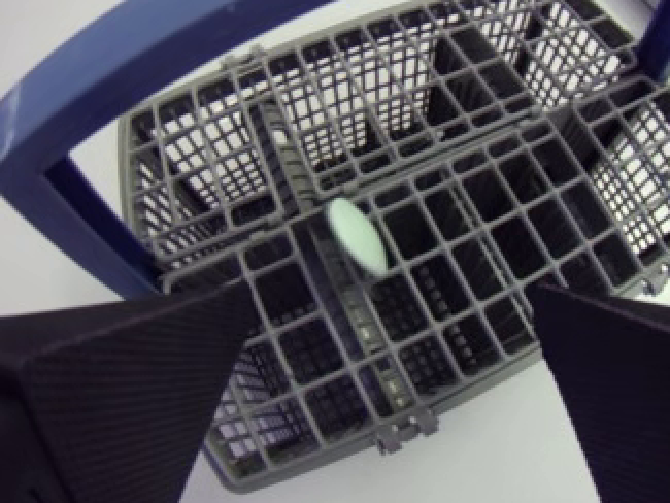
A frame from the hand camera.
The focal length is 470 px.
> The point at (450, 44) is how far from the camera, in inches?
6.7
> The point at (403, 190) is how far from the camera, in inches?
6.0
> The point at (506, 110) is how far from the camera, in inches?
6.1
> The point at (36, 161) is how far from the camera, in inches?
2.9
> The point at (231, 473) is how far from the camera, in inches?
5.2
